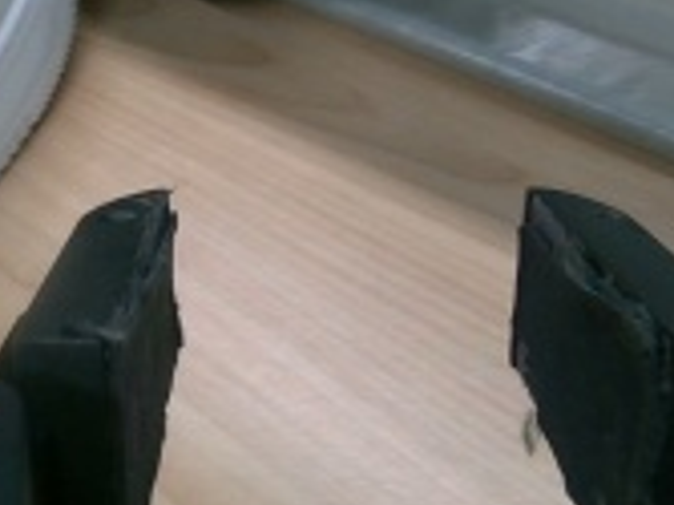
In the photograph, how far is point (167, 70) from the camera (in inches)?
10.36

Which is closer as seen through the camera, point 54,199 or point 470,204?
point 470,204

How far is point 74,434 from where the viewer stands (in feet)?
0.235

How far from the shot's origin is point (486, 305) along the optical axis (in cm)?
20.6

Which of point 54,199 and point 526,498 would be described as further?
point 54,199

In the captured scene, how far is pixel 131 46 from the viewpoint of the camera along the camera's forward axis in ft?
0.891

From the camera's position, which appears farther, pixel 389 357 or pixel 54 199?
pixel 54 199

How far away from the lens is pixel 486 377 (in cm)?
19.6

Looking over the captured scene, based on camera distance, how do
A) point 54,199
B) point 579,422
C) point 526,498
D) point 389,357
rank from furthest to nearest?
point 54,199 > point 389,357 > point 526,498 > point 579,422

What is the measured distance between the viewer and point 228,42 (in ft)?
0.871

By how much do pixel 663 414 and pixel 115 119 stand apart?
20.9cm

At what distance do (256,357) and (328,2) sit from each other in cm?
11.1

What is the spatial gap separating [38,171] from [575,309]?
197 mm

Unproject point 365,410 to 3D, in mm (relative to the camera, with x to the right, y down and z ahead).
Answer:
(6, 35, 196)

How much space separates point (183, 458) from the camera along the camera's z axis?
0.643ft

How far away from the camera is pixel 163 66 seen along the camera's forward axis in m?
0.264

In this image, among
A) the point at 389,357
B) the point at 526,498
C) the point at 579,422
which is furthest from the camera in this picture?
the point at 389,357

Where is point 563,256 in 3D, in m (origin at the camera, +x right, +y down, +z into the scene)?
(0.023, 0.000, 0.091)

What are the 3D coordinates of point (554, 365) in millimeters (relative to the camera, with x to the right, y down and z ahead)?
(23, 12, 94)

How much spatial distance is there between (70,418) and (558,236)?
53 millimetres

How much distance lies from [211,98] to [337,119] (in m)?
0.039

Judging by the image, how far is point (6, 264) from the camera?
0.232 metres

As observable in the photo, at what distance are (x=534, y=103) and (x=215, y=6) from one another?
10.7 cm
